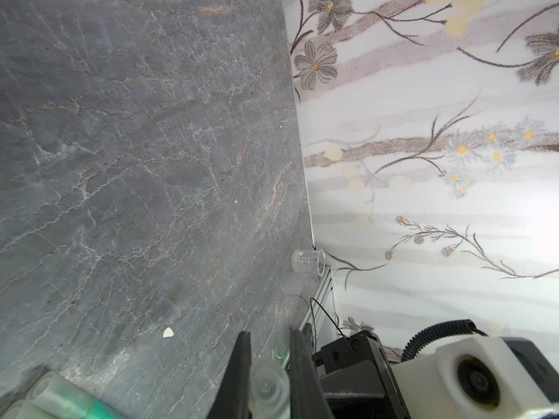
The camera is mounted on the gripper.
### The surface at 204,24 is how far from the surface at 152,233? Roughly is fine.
237 mm

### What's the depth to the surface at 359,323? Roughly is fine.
750 mm

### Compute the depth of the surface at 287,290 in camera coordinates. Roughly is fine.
463 mm

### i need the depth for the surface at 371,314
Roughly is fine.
723 mm

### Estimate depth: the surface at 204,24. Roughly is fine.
274 mm

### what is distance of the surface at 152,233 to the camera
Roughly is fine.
209 mm

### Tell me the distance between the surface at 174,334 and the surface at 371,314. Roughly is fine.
650 mm

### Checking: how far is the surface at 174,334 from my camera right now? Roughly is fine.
227 mm

